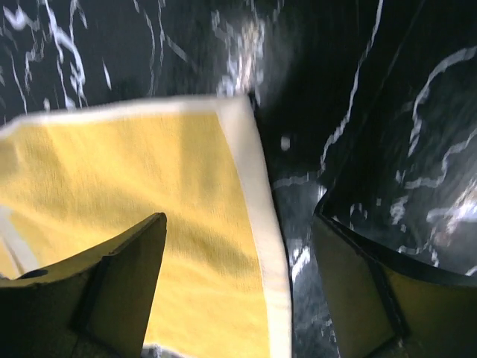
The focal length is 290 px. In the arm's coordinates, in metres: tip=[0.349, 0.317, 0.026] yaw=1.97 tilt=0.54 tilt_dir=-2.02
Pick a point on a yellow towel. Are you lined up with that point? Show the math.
Yellow towel: at (85, 173)
Where the gripper would land: (247, 206)
Error right in the picture: about -0.119 m
Error up in the picture: about 0.000 m
Picture right, in the arm's axes = (cos(yaw), sin(yaw)) = (cos(1.97), sin(1.97)) = (-0.389, 0.921)
Picture up, in the arm's axes = (-sin(yaw), cos(yaw)) = (-0.921, -0.389)
Move = error right * picture right + error up * picture up = -0.119 * (-0.389, 0.921) + 0.000 * (-0.921, -0.389) = (0.046, -0.110) m
Goal = tip + move = (0.349, 0.317) + (0.046, -0.110) = (0.395, 0.207) m
Length of the move = sqrt(0.046^2 + (-0.110)^2) = 0.119 m
Lined up (within 0.02 m)? 0.119 >= 0.02, so no
